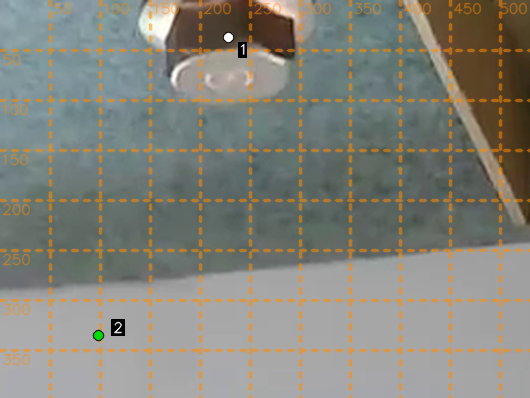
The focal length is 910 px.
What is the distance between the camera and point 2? Around 603 millimeters.
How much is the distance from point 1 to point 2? Around 522 millimeters.
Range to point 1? Around 103 millimeters.
